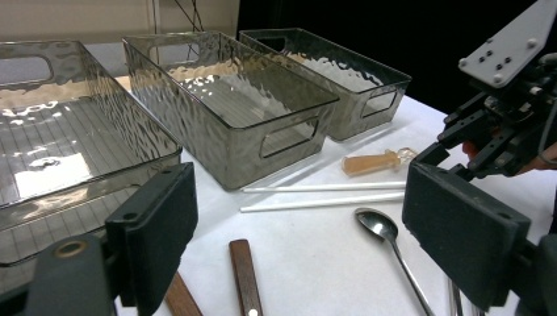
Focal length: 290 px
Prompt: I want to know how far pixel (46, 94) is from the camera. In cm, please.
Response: The distance from the camera to pixel (46, 94) is 35.0cm.

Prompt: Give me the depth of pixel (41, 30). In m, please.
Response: The estimated depth of pixel (41, 30) from the camera is 1.085m.

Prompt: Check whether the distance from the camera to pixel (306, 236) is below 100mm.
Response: no

